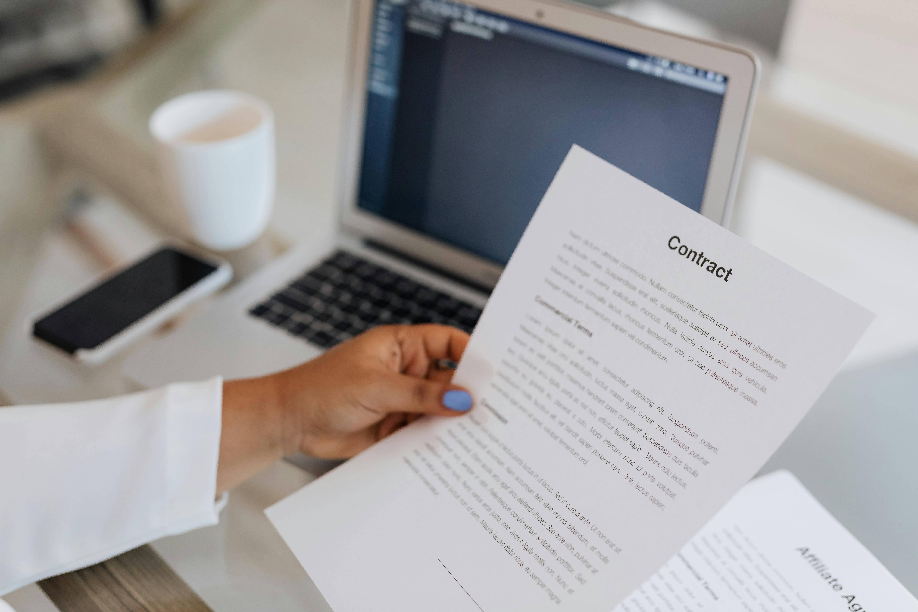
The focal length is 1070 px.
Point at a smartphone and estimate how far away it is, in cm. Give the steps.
Pixel: (130, 303)
Edge pixels: (44, 341), (222, 260)
Size in pixels = sqrt((222 - 44)^2 + (341 - 260)^2) = 196 px
Physical size: about 12.6 cm
Distance from the camera = focal length * physical size / size in pixels = 1070 * 12.6 / 196 = 68.8 cm
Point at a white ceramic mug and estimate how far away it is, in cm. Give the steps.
Pixel: (218, 163)
Edge pixels: (201, 92), (236, 248)
Size in pixels = sqrt((236 - 201)^2 + (248 - 92)^2) = 160 px
Physical size: about 10.9 cm
Distance from the camera = focal length * physical size / size in pixels = 1070 * 10.9 / 160 = 72.9 cm
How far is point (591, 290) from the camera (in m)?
0.498
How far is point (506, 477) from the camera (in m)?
0.514
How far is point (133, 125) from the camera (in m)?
0.868
